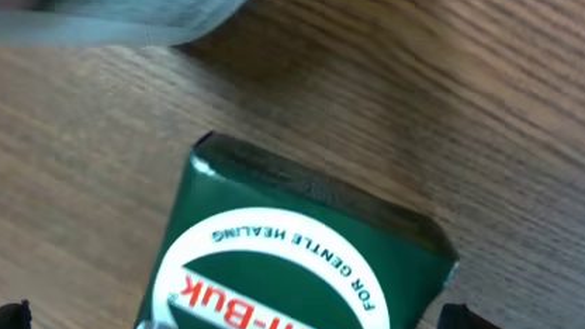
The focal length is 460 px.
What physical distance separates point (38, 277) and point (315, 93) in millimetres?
109

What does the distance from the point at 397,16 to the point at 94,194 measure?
0.323 ft

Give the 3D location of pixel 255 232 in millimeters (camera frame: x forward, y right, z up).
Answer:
(102, -9, -15)

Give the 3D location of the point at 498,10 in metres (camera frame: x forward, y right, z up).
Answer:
(0.112, 0.047, 0.036)

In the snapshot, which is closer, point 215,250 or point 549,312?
point 215,250

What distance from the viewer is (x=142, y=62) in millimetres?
123

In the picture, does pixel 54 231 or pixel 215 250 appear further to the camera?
pixel 54 231

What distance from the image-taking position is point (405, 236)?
10.4 centimetres

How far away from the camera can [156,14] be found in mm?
74

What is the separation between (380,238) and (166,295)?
52 millimetres

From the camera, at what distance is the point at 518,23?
113 mm

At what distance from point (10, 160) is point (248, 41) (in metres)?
0.084

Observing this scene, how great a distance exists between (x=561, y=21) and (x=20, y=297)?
176 mm

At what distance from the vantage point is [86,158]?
0.431 feet

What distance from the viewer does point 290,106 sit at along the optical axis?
4.80 inches

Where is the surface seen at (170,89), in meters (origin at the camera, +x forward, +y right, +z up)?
(0.124, -0.034, 0.021)

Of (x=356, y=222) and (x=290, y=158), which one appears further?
(x=290, y=158)

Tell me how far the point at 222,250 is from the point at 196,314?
18mm

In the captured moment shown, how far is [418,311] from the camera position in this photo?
0.104 meters

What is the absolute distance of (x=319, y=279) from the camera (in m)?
0.102

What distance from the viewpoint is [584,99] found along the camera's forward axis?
115 mm
